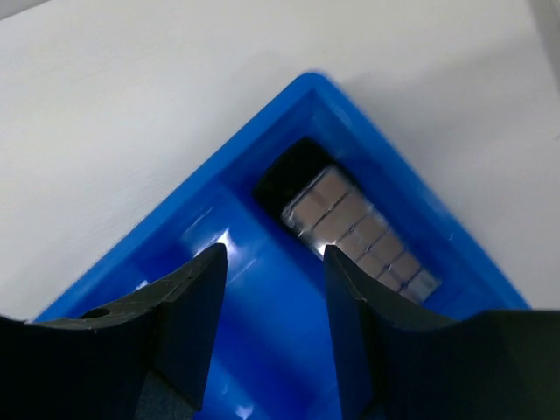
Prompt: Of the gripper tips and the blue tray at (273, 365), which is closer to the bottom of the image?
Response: the blue tray at (273, 365)

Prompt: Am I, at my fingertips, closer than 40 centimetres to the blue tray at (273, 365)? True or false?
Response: true

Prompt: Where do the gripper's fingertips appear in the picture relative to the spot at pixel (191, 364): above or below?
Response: above

